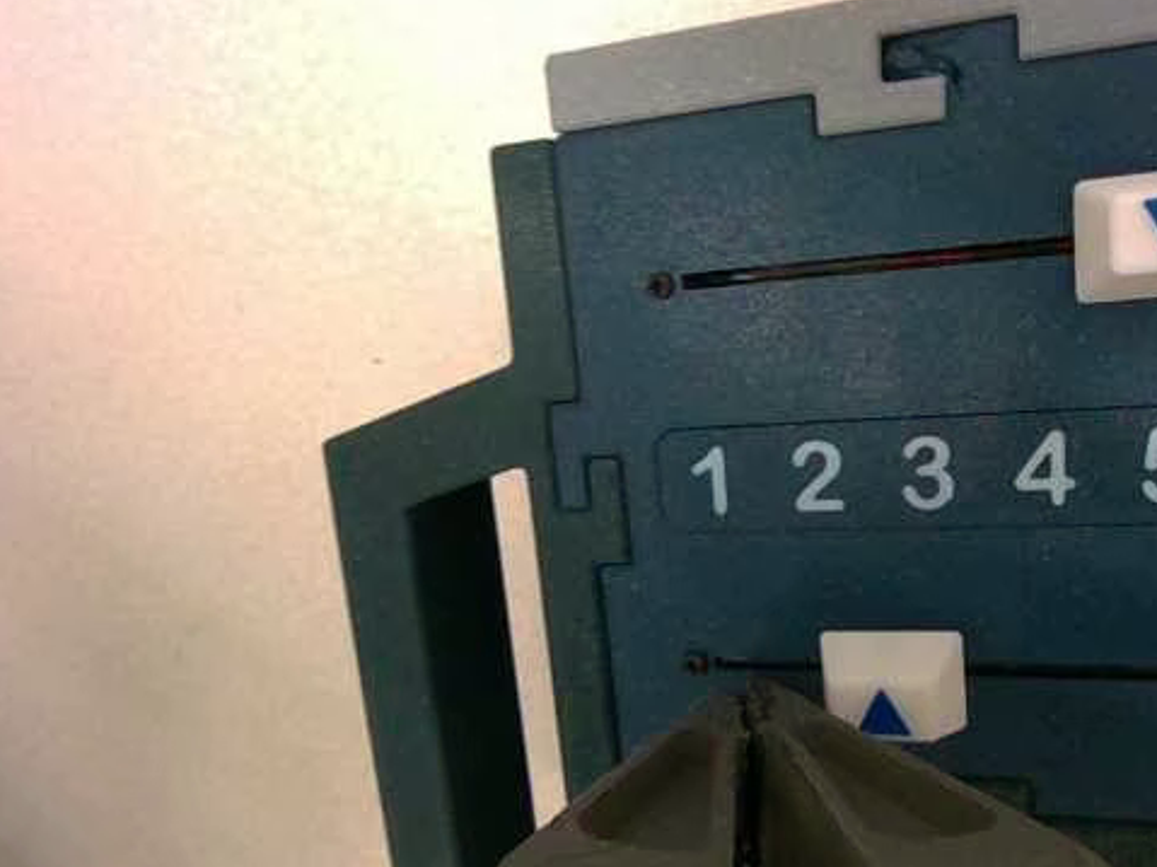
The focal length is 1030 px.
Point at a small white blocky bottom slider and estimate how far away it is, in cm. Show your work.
Pixel: (890, 667)
Endpoints: (824, 685), (964, 685)
Span in the image = 964 - 824 = 140 px
Actual span: about 1.9 cm
Distance = focal length * actual span / span in the image = 1030 * 1.9 / 140 = 14.0 cm
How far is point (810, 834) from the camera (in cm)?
10.2
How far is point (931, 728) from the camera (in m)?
0.14
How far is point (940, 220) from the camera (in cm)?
12.9
